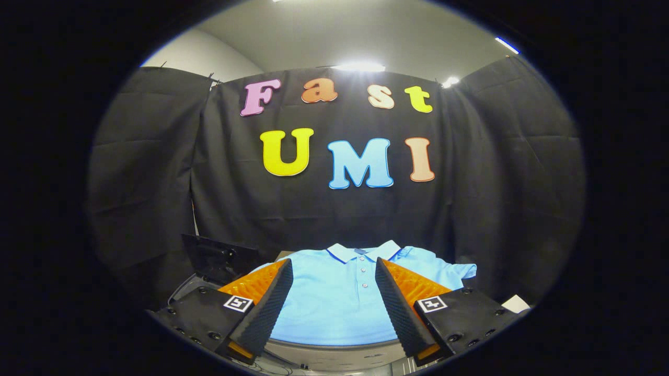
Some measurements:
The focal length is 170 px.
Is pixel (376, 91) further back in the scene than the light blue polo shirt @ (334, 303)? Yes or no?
yes
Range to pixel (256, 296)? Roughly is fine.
8 cm
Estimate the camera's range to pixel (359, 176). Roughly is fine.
94 cm
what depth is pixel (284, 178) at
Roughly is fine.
96 cm
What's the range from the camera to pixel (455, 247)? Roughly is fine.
77 cm
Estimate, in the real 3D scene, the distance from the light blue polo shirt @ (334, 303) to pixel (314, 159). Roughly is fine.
86 cm
